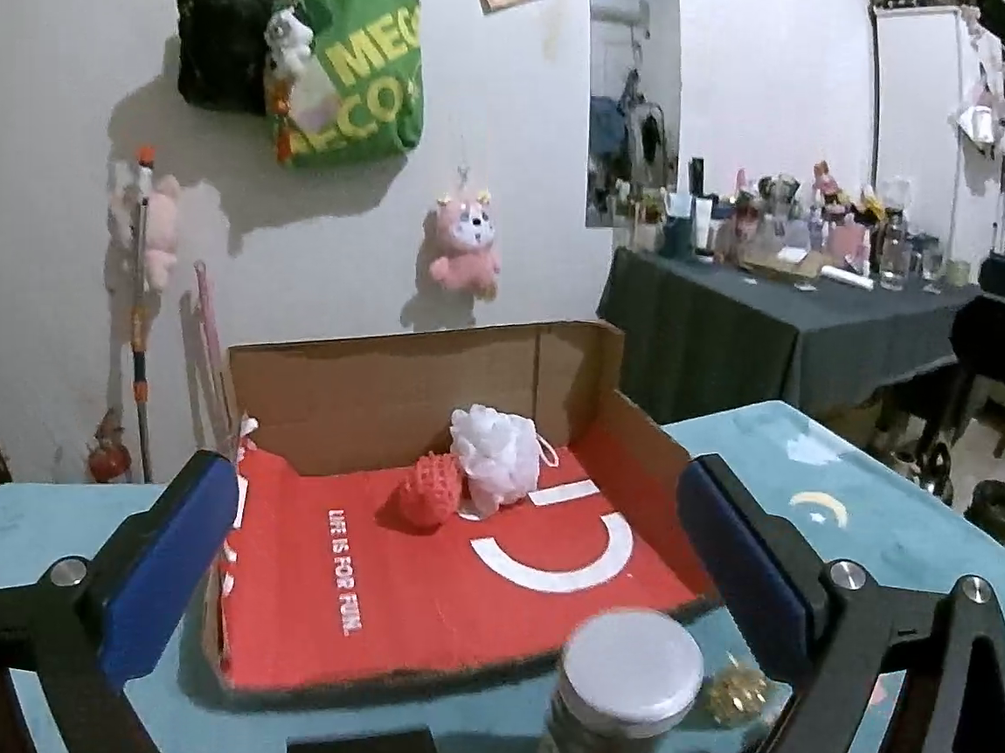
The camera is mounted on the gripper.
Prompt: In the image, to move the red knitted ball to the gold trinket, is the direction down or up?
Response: down

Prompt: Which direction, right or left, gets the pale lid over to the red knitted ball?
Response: left

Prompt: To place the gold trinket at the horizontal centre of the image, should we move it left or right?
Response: left

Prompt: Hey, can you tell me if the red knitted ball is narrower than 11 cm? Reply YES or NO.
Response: YES

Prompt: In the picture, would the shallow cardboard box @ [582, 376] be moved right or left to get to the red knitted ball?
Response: left

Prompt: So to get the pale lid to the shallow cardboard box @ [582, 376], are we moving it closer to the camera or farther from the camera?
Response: farther

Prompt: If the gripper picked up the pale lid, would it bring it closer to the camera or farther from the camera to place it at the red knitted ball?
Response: farther

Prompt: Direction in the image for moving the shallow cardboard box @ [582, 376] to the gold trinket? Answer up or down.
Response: down

